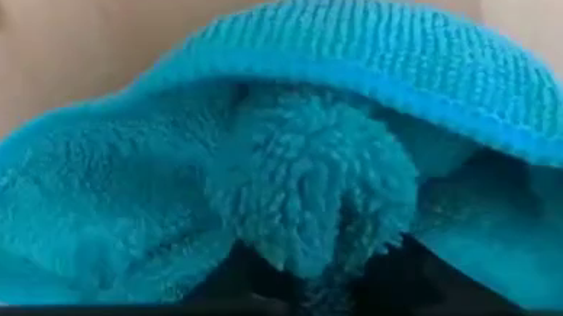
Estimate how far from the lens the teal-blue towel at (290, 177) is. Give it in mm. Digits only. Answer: 69
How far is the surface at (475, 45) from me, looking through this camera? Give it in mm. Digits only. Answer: 82
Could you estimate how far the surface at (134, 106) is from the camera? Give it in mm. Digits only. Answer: 81
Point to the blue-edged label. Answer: not in view
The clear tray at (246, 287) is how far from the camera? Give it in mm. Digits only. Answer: not in this picture
